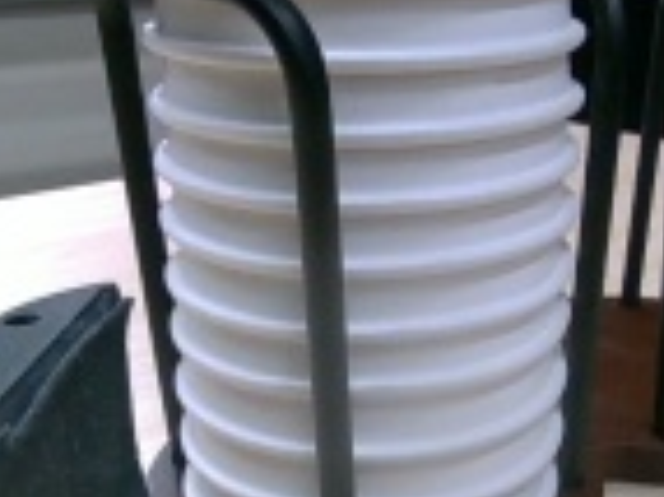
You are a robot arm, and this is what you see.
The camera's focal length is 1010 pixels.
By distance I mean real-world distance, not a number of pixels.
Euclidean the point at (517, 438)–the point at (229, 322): 2.5in.
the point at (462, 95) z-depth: 6.8in.
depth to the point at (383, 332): 7.1in.
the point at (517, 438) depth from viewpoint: 7.9in.
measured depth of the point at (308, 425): 7.5in.
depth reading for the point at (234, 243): 7.4in.
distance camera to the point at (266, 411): 7.7in.
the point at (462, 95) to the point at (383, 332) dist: 1.7in.
